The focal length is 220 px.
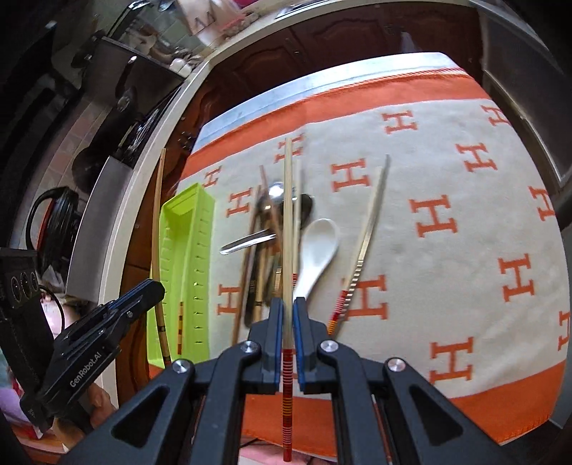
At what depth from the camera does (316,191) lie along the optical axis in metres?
0.266

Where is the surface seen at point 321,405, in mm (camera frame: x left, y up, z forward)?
(-35, -163, 179)

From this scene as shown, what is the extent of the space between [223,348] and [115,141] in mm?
778

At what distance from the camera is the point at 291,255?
135mm

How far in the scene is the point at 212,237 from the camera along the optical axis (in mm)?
336

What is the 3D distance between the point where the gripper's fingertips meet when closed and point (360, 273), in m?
0.109

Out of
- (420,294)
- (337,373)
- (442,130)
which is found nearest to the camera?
(337,373)

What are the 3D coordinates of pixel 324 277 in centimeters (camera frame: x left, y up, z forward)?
(-4.0, -3.2, 22.7)

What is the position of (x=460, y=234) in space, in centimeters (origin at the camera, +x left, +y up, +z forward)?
(-17.4, 1.2, 16.7)

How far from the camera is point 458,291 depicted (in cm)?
15.5

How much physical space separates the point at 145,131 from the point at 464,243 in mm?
882

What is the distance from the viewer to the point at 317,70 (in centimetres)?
63.8

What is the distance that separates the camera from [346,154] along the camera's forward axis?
0.858 ft

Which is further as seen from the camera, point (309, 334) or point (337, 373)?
point (309, 334)

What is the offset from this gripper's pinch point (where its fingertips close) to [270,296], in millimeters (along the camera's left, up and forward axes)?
(19, -21, 115)

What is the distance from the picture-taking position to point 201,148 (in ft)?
1.532

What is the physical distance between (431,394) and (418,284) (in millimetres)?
153

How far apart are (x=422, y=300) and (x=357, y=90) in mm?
340

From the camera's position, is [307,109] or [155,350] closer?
[155,350]

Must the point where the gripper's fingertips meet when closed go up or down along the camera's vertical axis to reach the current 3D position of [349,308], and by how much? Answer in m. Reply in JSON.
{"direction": "down", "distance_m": 0.025}

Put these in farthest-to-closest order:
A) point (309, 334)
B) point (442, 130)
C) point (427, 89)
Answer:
point (427, 89) > point (442, 130) > point (309, 334)

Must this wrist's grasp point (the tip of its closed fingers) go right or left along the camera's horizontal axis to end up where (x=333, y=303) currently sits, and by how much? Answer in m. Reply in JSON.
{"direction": "right", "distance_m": 0.046}

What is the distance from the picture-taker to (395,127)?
23.8 centimetres

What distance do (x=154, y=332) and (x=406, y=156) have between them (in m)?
0.447

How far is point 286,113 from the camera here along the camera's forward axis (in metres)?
0.350

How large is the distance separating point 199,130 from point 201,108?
100 mm

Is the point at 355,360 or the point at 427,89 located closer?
the point at 355,360
